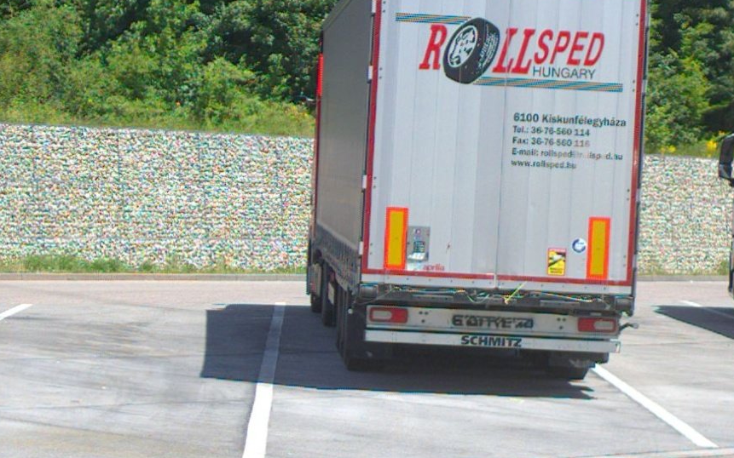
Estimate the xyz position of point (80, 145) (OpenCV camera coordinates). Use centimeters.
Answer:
(-512, -149, 5214)

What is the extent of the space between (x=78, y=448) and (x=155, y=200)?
33137 mm

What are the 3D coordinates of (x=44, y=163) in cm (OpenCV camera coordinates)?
(-569, -115, 5157)

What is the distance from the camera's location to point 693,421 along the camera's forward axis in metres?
24.7

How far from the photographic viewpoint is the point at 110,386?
25.7 m

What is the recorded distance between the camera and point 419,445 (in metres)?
21.7

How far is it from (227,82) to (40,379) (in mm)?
32508

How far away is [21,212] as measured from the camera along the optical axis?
51.0m

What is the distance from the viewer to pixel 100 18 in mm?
56176

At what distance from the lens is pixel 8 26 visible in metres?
55.8

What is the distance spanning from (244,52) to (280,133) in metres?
4.46

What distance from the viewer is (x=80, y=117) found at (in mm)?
53236

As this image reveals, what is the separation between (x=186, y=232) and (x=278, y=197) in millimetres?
2569

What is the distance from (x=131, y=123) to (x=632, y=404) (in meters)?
29.8

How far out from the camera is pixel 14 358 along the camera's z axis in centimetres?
2823

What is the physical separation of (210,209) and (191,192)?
586mm

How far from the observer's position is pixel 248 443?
21107 millimetres

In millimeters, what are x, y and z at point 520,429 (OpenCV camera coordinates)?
(1232, 1597, 23416)
